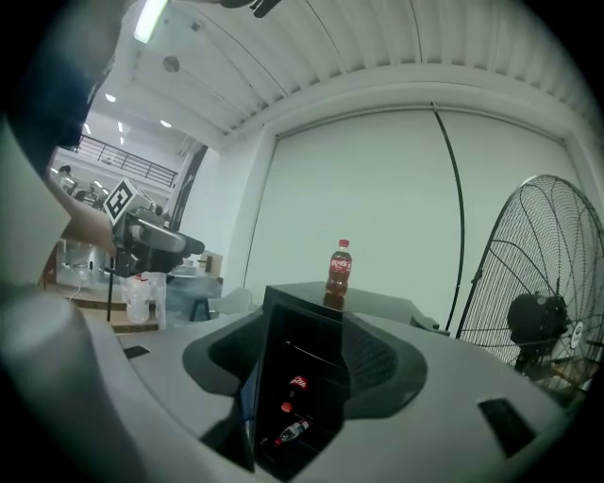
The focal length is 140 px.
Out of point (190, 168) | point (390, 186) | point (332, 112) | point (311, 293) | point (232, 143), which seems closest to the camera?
point (311, 293)

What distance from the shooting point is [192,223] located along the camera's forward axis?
1962mm

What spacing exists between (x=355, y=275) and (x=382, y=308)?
0.603 m

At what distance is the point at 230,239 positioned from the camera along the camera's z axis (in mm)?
1247

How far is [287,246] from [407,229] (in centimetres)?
87.2

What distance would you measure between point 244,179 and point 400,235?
4.757 feet

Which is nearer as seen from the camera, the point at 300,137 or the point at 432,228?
the point at 432,228

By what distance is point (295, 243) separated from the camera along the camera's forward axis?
3.693ft

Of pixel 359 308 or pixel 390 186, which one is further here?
pixel 390 186

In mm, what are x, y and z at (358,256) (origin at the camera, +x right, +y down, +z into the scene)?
(351, 87, 879)

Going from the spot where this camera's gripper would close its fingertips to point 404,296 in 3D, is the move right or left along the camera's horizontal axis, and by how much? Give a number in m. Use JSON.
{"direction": "right", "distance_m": 0.595}

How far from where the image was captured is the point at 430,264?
2.148ft

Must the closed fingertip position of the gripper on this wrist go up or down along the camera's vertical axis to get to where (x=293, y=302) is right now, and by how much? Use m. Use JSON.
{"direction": "down", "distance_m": 0.075}

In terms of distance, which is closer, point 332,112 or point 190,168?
point 332,112

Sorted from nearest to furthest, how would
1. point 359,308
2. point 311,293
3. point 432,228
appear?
point 359,308, point 311,293, point 432,228

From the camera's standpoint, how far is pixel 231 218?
51.58 inches

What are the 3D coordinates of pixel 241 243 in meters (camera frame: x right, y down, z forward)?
(-0.606, 0.013, 1.323)

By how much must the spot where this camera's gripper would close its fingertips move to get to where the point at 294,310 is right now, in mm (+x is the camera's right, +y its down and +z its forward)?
(-11, 91, 177)

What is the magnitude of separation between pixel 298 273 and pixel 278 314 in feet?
2.407

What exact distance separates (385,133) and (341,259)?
3.974 feet

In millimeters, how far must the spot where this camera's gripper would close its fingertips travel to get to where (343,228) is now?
907

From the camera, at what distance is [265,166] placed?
57.36 inches

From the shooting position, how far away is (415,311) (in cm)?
28.0

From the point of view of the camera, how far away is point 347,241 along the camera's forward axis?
402 mm

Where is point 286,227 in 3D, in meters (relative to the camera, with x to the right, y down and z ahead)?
(-0.144, -0.125, 1.203)

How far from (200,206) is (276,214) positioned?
5.011 feet

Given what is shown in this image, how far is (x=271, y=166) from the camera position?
1.477 metres
